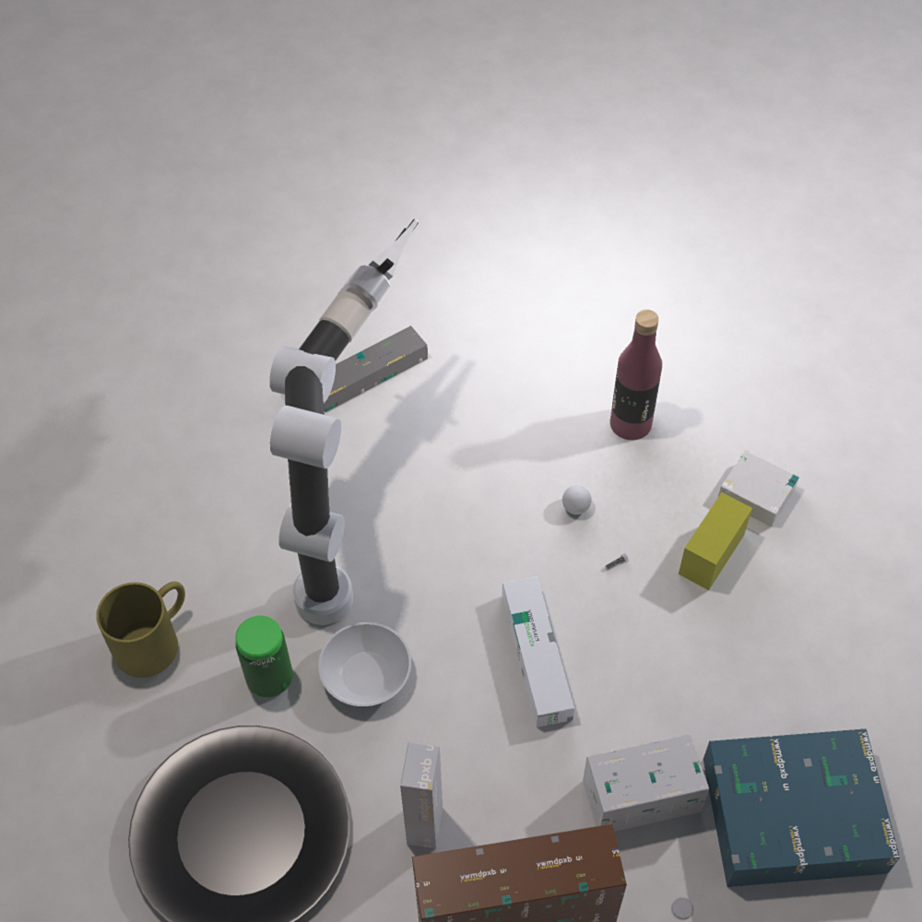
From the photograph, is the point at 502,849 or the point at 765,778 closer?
the point at 502,849

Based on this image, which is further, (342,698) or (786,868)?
(342,698)

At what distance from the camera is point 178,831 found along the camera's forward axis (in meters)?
1.68

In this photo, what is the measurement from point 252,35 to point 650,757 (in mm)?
1506

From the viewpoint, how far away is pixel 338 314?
173.1 cm

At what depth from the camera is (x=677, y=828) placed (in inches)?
66.33

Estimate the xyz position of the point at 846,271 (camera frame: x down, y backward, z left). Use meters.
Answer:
(-0.291, -2.179, -0.593)

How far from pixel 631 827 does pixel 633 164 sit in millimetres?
1117

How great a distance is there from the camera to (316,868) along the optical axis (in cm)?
164.9

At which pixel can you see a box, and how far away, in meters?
[376, 365], 2.039 meters

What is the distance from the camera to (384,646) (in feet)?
5.94

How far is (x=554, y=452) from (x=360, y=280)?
0.42 metres

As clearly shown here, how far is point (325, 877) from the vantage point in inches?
64.54

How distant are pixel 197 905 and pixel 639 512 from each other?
2.515 feet

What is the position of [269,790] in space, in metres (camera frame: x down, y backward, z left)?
(0.398, -1.711, 0.231)

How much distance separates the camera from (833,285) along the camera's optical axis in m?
2.16

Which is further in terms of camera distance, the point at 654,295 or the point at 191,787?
the point at 654,295

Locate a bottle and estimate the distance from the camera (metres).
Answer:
(637, 381), 1.891 metres

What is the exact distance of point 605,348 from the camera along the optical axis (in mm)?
2097
